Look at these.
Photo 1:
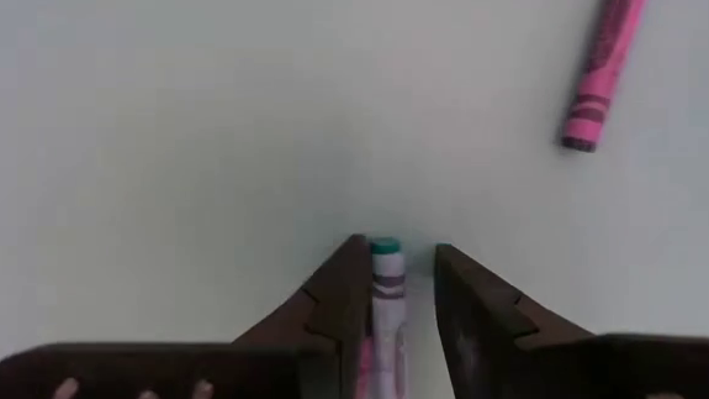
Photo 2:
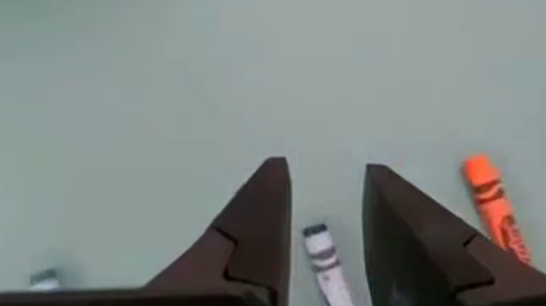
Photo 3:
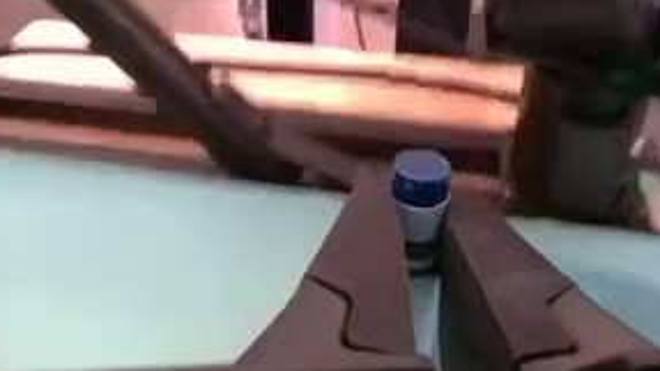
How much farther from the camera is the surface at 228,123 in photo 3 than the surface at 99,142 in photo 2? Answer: 15 cm
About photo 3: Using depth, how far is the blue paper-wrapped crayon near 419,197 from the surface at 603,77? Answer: 20 cm
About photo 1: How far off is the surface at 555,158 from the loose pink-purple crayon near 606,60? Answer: 3 cm
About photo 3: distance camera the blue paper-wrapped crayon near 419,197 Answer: 10 cm
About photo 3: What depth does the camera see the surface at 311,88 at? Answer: 40 cm
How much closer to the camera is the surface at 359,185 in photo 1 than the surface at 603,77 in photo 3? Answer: 16 cm
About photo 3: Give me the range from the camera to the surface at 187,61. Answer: 32 cm
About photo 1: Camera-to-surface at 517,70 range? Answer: 11 cm
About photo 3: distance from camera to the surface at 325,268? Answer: 8 cm
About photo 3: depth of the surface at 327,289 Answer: 7 cm
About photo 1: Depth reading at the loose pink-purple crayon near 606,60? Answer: 10 cm
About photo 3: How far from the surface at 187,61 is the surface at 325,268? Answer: 25 cm
